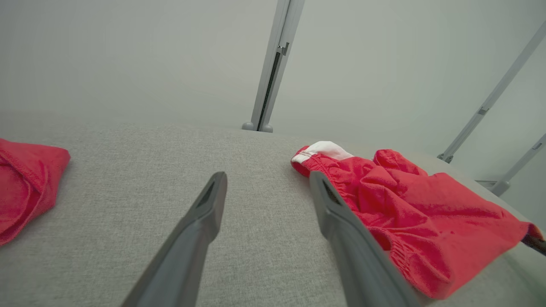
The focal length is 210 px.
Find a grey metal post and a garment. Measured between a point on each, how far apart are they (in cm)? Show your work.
Grey metal post: at (463, 135), depth ≈ 100.9 cm
Garment: at (455, 245), depth ≈ 20.3 cm
Difference across the image ≈ 78.7 cm
Depth difference = 100.9 − 20.3 = 80.6 cm
Distance = √(difference across the image² + depth difference²) = √(78.7² + 80.6²) = 112.7 cm
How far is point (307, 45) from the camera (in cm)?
61.4
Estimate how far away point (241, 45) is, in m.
0.571
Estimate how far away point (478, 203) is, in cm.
25.8
